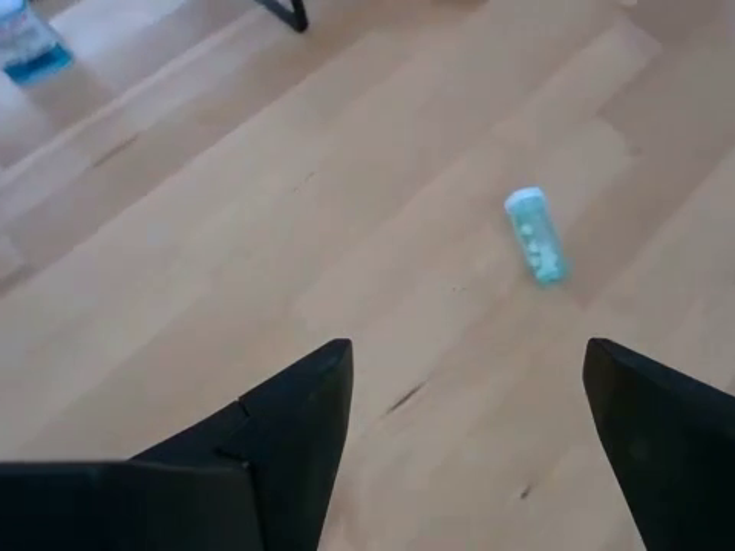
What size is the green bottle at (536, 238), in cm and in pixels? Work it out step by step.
Actual span ≈ 7.0 cm
Edges: (520, 188), (552, 284)
Apparent span = √((552 − 520)² + (284 − 188)²) = 101 px
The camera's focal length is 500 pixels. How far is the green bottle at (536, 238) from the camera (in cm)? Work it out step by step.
Distance from the camera = focal length × actual span / apparent span = 500 × 7.0 / 101 = 34.7 cm
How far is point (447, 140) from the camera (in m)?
0.377
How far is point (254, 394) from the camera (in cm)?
7.8
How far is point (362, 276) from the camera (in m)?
0.336
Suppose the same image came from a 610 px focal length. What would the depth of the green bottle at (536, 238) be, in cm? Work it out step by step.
Distance from the camera = focal length × actual span / apparent span = 610 × 7.0 / 101 = 42.3 cm
